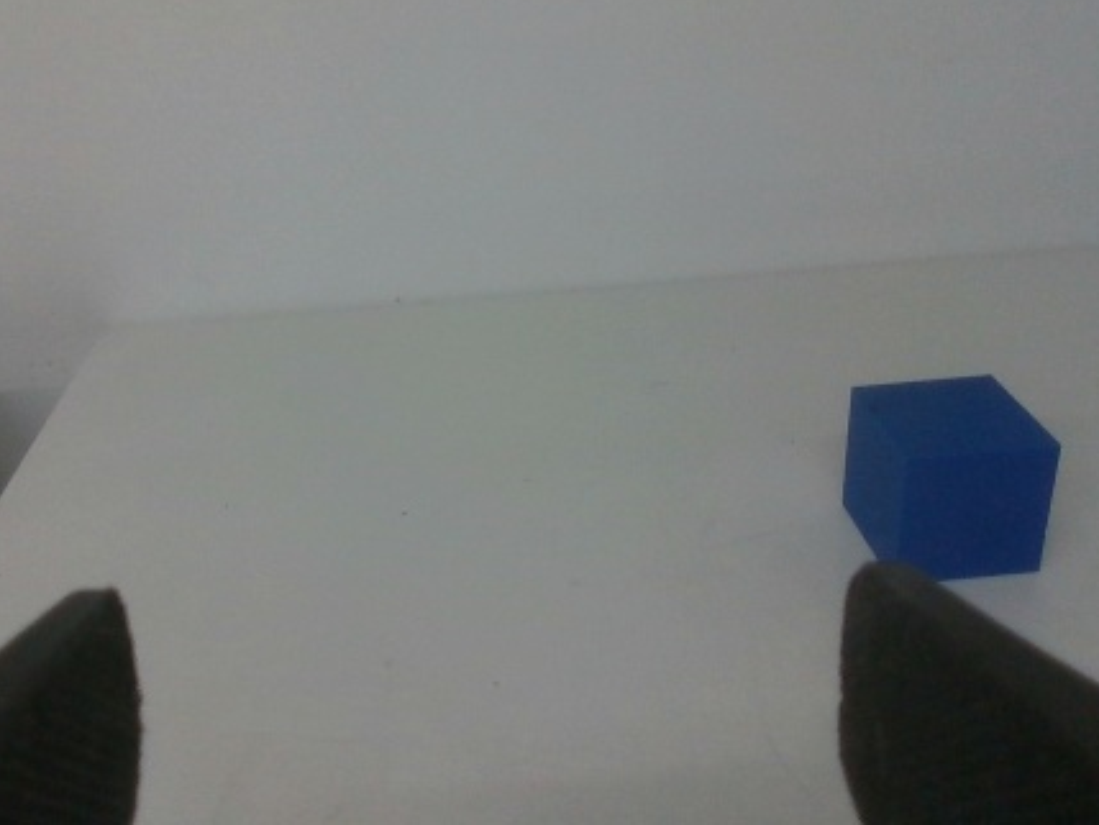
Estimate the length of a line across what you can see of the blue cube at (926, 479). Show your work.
Actual size ≈ 7.1 cm
Opposite edges: (846, 479), (1056, 479)
Size in the image = 1056 − 846 = 210 px
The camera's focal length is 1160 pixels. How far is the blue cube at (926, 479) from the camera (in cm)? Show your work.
Depth = focal length × actual size ÷ size in the image = 1160 × 7.1 ÷ 210 = 39.2 cm
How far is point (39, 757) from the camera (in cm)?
9.5
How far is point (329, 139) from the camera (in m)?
0.62
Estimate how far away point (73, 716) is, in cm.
10.2
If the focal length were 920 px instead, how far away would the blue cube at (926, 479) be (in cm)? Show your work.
Depth = focal length × actual size ÷ size in the image = 920 × 7.1 ÷ 210 = 31.1 cm
